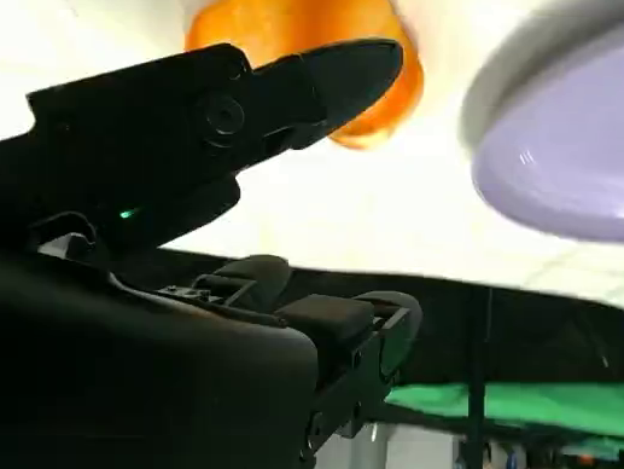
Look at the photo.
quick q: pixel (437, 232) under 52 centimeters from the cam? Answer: Yes
